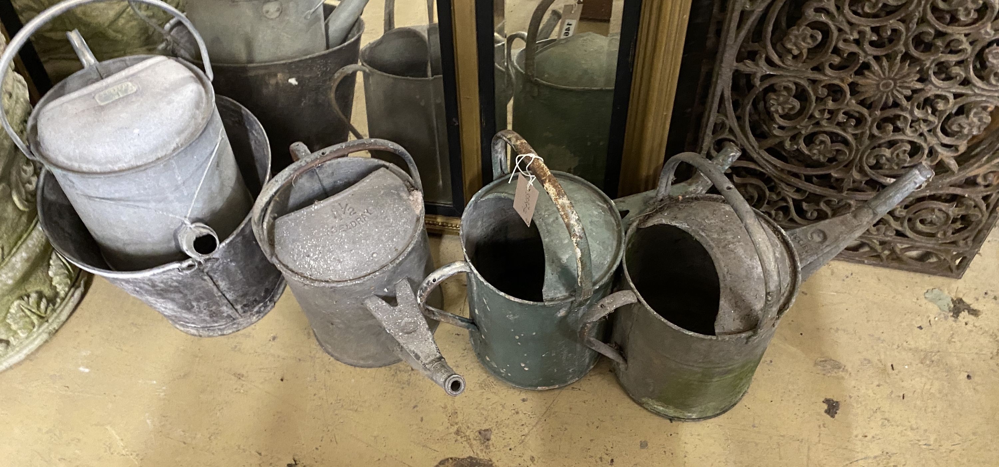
Could a parallel gripper set to 52 cm close around the metal tub rim @ x=705, y=336? Answer yes or no.
Yes
Before I do anything, I need to know how wide the metal planter @ x=192, y=279 is. Report lengths in cm.
32.7 cm
Looking at this photo, what's the depth of the metal tub rim @ x=705, y=336, in cm?
91.0 cm
